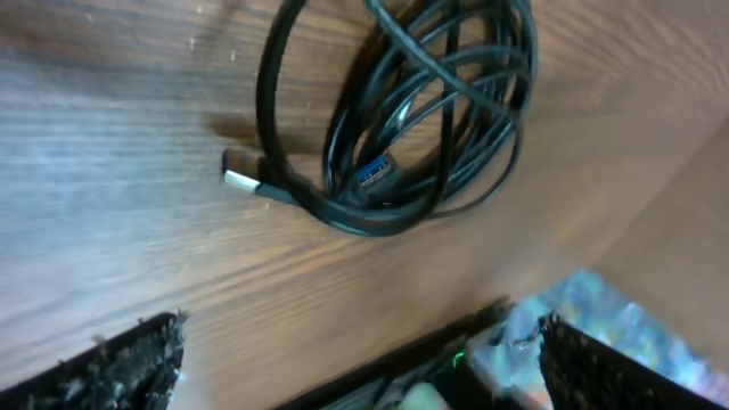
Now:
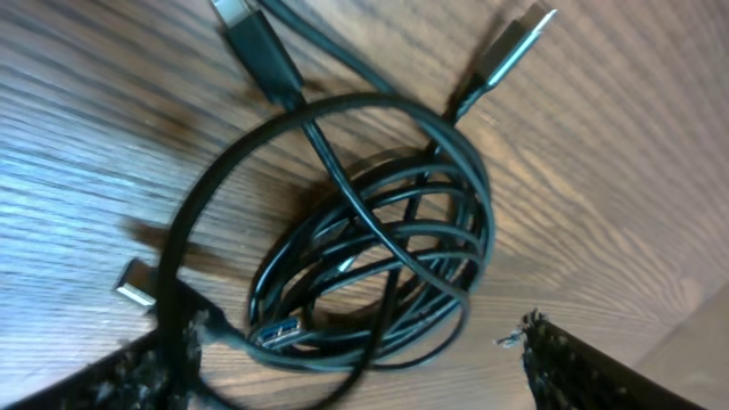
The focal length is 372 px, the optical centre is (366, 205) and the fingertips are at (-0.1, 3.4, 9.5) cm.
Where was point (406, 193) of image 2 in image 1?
[444, 24]
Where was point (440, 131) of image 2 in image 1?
out of view
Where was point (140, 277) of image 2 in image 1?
[235, 165]
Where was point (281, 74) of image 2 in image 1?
out of view
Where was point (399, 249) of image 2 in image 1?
[451, 77]
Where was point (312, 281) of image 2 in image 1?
[379, 133]
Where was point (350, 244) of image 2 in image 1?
[405, 88]
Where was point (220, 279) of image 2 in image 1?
[295, 157]
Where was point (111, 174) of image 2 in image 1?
[181, 74]
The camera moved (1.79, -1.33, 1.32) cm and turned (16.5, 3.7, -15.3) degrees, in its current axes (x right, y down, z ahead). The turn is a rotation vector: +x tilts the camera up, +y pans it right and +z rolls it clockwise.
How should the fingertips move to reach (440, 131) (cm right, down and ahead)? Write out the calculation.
In image 1: out of view, so can't triangulate
Depth ≈ 14.1 cm
Right of the camera = (x - centre x) × depth / focal length = (440 - 366) × 14.1 / 372 = 2.8 cm
Down from the camera = (y - centre y) × depth / focal length = (131 - 205) × 14.1 / 372 = -2.8 cm
From the fingertips = (right, down, depth) - fingertips = (2.8, -2.8, 14.1) - (-0.1, 3.4, 9.5) = (2.9, -6.2, 4.6) cm
Between the fingers? no
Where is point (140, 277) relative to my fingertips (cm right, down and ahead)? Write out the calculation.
In image 1: (235, 165)
Lens distortion: small
Without the rotation = (235, 165) rotated by (-16.5, -3.7, 15.3) degrees = (209, 235)
Shift in x = 209 - 140 = 69 px
Pixels from centre = 209 - 366 = -157 px
Depth = (focal length × move right - pixels from centre × move ahead) / shift = (372 × 1.79 - (-157) × 1.32) / 69 = (665.88 - (-207.24)) / 69 = 873.12 / 69 = 12.7 cm
Right of the camera = (x - centre x) × depth / focal length = (140 - 366) × 12.7 / 372 = -7.7 cm
Down from the camera = (y - centre y) × depth / focal length = (277 - 205) × 12.7 / 372 = 2.5 cm
From the fingertips = (right, down, depth) - fingertips = (-7.7, 2.5, 12.7) - (-0.1, 3.4, 9.5) = (-7.6, -0.9, 3.2) cm
Between the fingers? no
